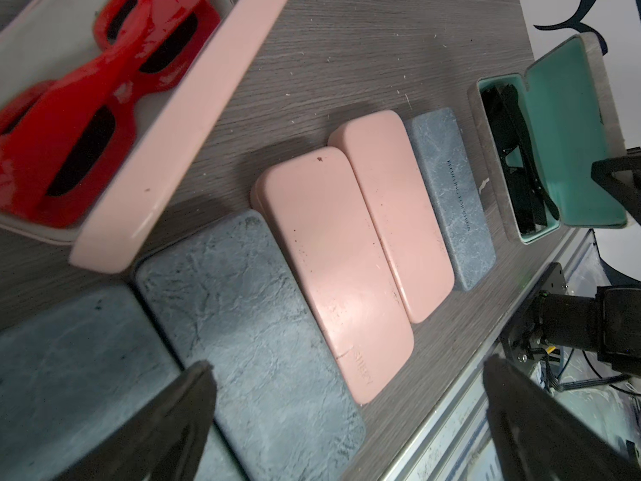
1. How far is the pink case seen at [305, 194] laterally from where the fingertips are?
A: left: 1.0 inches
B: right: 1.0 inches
A
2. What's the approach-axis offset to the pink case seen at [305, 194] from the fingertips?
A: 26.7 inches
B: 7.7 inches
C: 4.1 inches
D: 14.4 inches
C
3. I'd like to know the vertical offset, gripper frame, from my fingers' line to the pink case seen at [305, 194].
Up: 0.7 inches
